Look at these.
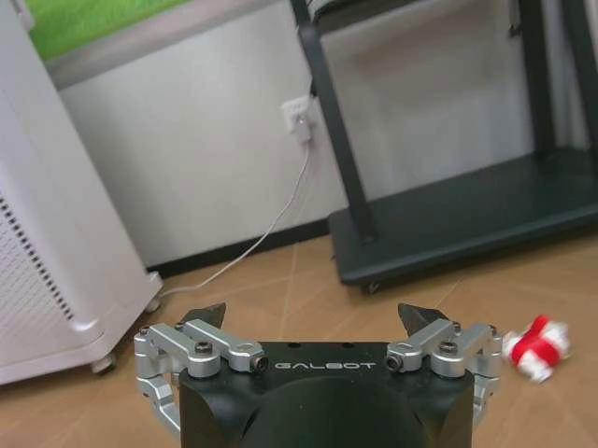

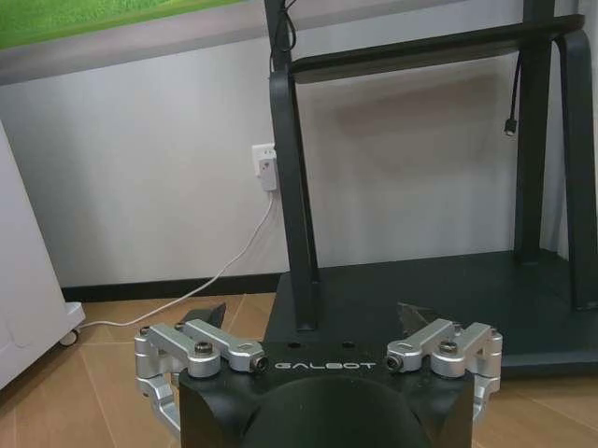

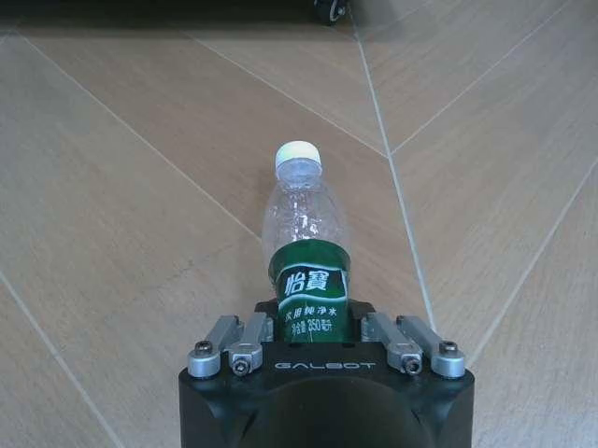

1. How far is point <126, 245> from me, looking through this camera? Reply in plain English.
In camera coordinates, point <126, 245> has a depth of 0.26 m.
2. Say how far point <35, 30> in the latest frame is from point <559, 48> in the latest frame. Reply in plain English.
The actual distance between point <35, 30> in the latest frame and point <559, 48> in the latest frame is close to 0.64 m.
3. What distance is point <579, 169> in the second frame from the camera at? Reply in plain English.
Point <579, 169> in the second frame sits 0.64 m from the camera.
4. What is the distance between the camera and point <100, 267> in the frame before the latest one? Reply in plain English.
The range from the camera to point <100, 267> in the frame before the latest one is 1.17 m.
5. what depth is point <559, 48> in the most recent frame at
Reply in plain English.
Point <559, 48> in the most recent frame is at a depth of 0.47 m.
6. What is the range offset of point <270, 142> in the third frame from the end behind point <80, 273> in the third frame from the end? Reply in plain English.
The depth of point <270, 142> in the third frame from the end exceeds that of point <80, 273> in the third frame from the end by 0.33 m.
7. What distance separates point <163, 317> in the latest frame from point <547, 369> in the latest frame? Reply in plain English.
Between point <163, 317> in the latest frame and point <547, 369> in the latest frame, the distance is 0.25 m.
